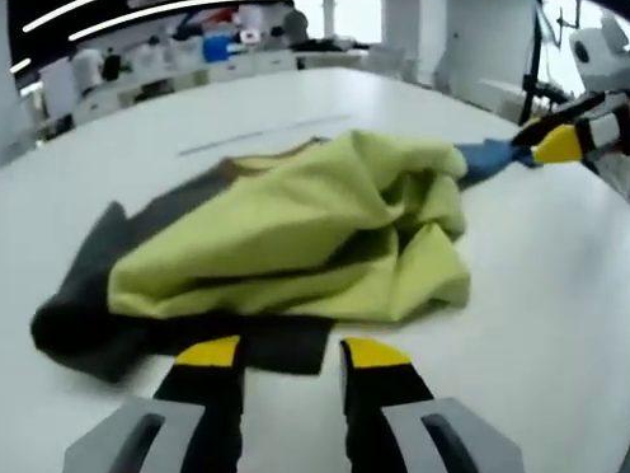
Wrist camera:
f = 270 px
Prompt: Estimate the camera's range to the spot at pixel [78, 305]. Measure in mm. Answer in JSON.
Response: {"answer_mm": 96}

Prompt: Is the spot at pixel [487, 75] further away from the camera than the spot at pixel [297, 145]? Answer in JSON.
Response: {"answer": true}

Prompt: Estimate the camera's range to the spot at pixel [310, 130]. Measure in mm. Answer in JSON.
Response: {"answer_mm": 370}

Prompt: Depth of the spot at pixel [257, 186] from the viewer (mm)? Answer in JSON.
Response: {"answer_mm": 142}

Prompt: need distance the spot at pixel [487, 75] to the spot at pixel [297, 145]
Measure in mm. Answer in JSON.
Response: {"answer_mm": 4479}

Prompt: Depth estimate for the spot at pixel [356, 397], please. Measure in mm. Answer in JSON.
Response: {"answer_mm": 80}

